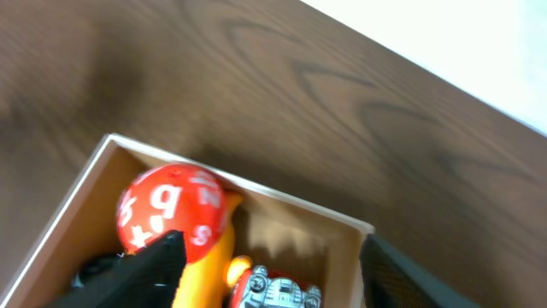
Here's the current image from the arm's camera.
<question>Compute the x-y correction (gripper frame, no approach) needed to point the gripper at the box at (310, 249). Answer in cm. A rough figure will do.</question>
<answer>4 right / 12 down</answer>
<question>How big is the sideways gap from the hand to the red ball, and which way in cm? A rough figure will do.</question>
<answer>5 left</answer>
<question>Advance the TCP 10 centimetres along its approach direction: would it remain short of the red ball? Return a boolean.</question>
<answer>False</answer>
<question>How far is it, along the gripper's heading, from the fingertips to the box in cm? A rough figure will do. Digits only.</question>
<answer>13</answer>
